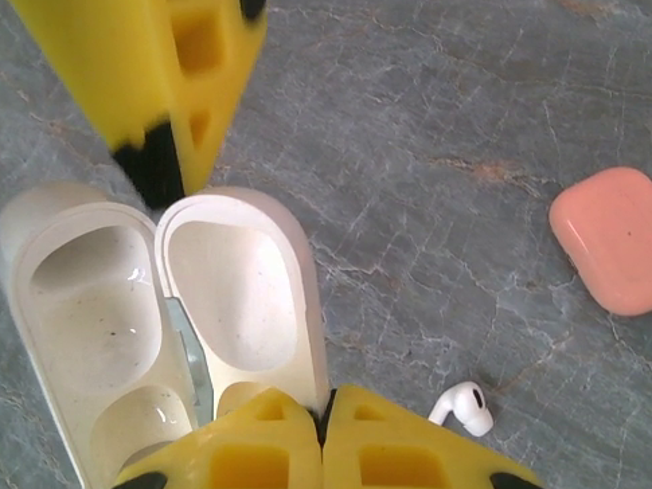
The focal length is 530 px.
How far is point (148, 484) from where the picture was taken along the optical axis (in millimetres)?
62

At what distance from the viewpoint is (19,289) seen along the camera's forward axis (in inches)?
3.10

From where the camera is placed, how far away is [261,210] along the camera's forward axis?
0.071m

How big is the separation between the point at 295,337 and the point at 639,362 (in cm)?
20.0

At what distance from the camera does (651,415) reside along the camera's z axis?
21.5 cm

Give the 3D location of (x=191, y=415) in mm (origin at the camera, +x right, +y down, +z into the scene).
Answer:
(-25, 32, 100)

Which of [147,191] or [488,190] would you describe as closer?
[147,191]

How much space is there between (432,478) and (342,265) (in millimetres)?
193

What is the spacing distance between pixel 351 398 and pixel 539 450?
6.81 inches

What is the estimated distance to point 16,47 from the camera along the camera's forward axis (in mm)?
362

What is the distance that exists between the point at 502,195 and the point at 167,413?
0.197 metres

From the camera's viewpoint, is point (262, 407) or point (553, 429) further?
point (553, 429)

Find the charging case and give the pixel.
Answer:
(160, 301)

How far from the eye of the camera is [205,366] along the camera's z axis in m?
0.086

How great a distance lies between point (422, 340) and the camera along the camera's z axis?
24.6 cm

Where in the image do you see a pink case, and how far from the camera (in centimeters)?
(628,239), 21.2 centimeters

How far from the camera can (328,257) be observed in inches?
10.49

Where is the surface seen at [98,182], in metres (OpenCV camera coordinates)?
(-0.138, -0.038, 0.316)

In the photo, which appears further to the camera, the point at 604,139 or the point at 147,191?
the point at 604,139
